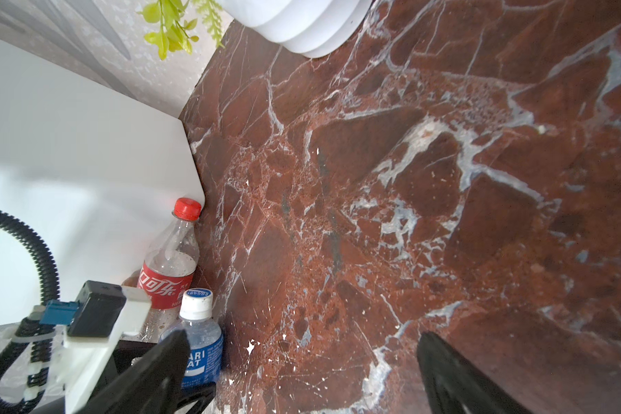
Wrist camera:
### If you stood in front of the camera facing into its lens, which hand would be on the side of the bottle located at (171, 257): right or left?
Right.

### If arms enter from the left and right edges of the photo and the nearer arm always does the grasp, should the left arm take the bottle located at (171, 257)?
Yes.

